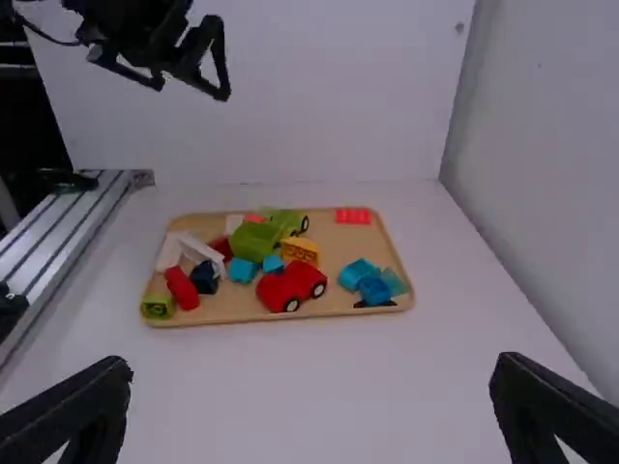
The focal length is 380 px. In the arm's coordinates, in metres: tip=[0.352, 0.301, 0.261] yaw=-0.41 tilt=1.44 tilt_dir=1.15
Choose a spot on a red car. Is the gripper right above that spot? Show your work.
Red car: at (282, 292)
Spot straight below the gripper: below the picture
Error right in the picture ≈ -0.032 m
Error up in the picture ≈ 0.323 m
Picture right, in the arm's axes = (cos(yaw), sin(yaw)) = (cos(-0.41), sin(-0.41)) = (0.917, -0.399)
Picture up, in the arm's axes = (-sin(yaw), cos(yaw)) = (0.399, 0.917)
Move = error right × picture right + error up × picture up = -0.032 × (0.917, -0.399) + 0.323 × (0.399, 0.917) = (0.100, 0.309) m
New position = tip + move = (0.352, 0.301) + (0.100, 0.309) = (0.452, 0.610) m
Distance to move = √(0.100² + 0.309²) = 0.325 m
Lined up (within 0.02 m)? 0.325 ≥ 0.02, so no
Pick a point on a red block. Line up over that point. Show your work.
Red block: at (181, 287)
Spot straight below the gripper: below the picture
Error right in the picture ≈ -0.167 m
Error up in the picture ≈ 0.323 m
Picture right, in the arm's axes = (cos(yaw), sin(yaw)) = (cos(-0.41), sin(-0.41)) = (0.917, -0.399)
Picture up, in the arm's axes = (-sin(yaw), cos(yaw)) = (0.399, 0.917)
Move = error right × picture right + error up × picture up = -0.167 × (0.917, -0.399) + 0.323 × (0.399, 0.917) = (-0.024, 0.363) m
New position = tip + move = (0.352, 0.301) + (-0.024, 0.363) = (0.328, 0.664) m
Distance to move = √((-0.024)² + 0.363²) = 0.364 m
Lined up before the move (within 0.02 m)? 0.364 ≥ 0.02, so no
